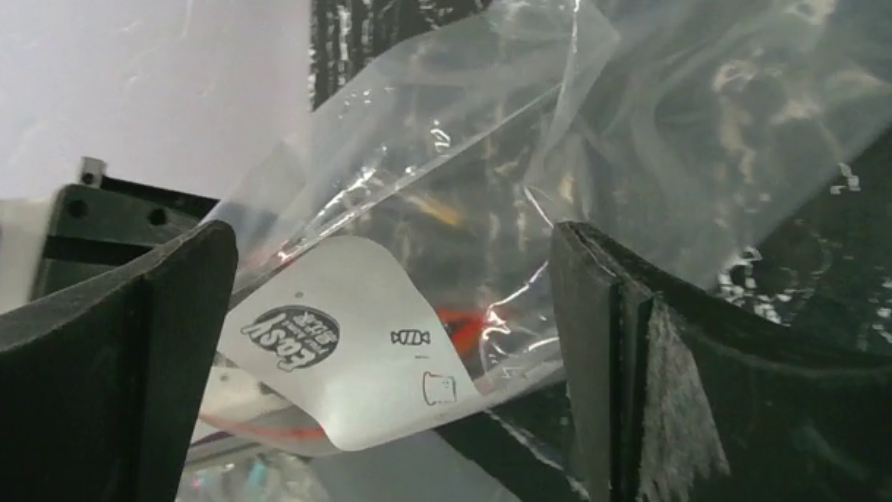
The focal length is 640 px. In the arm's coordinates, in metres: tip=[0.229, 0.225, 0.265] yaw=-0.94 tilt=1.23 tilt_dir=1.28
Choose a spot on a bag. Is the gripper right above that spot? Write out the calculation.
Bag: at (712, 37)
Spot straight below the gripper: (881, 188)
Error right in the picture ≈ -0.082 m
Error up in the picture ≈ 0.078 m
Picture right, in the arm's axes = (cos(yaw), sin(yaw)) = (cos(-0.94), sin(-0.94)) = (0.590, -0.808)
Picture up, in the arm's axes = (-sin(yaw), cos(yaw)) = (0.808, 0.590)
Move = error right × picture right + error up × picture up = -0.082 × (0.590, -0.808) + 0.078 × (0.808, 0.590) = (0.015, 0.112) m
Goal = tip + move = (0.229, 0.225) + (0.015, 0.112) = (0.244, 0.337) m
Length of the move = √(0.015² + 0.112²) = 0.113 m
Lined up (within 0.02 m)? 0.113 ≥ 0.02, so no
